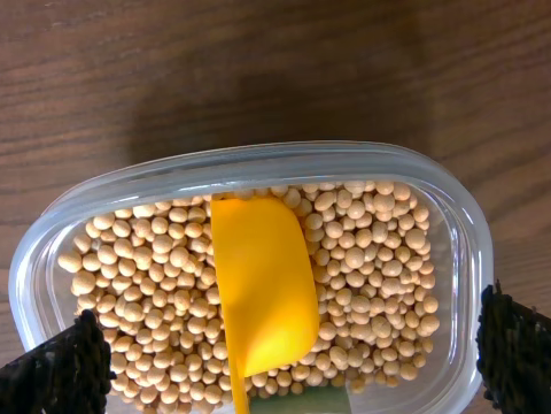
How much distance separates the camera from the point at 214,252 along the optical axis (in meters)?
0.128

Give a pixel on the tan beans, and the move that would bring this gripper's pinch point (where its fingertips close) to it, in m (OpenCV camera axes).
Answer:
(375, 265), offset (0.038, -0.012, 0.050)

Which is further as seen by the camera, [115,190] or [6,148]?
[6,148]

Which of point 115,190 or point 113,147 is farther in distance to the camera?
point 113,147

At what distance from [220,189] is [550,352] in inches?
3.62

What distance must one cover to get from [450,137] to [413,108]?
2.4cm

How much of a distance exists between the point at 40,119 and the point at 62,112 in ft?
0.037

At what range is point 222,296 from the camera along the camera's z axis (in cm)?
12.9

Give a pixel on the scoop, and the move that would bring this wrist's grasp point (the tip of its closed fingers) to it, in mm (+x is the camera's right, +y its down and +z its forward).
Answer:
(263,289), offset (-5, -6, 36)

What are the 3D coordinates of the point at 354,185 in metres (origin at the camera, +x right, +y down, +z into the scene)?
(0.028, -0.008, 0.133)

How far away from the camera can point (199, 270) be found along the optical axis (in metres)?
0.140

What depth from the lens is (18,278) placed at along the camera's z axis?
4.72 inches

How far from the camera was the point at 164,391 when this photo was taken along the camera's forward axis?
0.147m

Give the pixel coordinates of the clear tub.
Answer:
[467, 219]

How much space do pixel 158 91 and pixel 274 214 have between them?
0.290 ft

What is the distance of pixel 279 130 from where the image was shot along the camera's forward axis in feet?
0.589

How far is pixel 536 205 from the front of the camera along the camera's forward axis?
194mm

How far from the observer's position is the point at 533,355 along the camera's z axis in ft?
0.257

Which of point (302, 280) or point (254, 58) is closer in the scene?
point (302, 280)

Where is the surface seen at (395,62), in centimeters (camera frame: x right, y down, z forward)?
(5.6, -6.7, 17.1)
